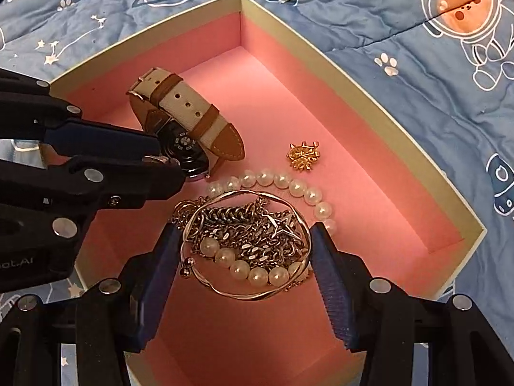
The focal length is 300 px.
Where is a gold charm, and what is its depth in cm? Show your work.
Location: (303, 155)
Opposite edges: (287, 157), (319, 155)
Apparent span = sqrt((319 - 287)**2 + (157 - 155)**2) = 32 px
True span ~ 1.9 cm
Distance = focal length * true span / apparent span = 300 * 1.9 / 32 = 17.8 cm
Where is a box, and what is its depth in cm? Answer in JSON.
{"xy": [229, 371], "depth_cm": 11.4}
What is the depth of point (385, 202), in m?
0.15
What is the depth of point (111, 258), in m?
0.14
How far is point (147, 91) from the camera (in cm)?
12.3
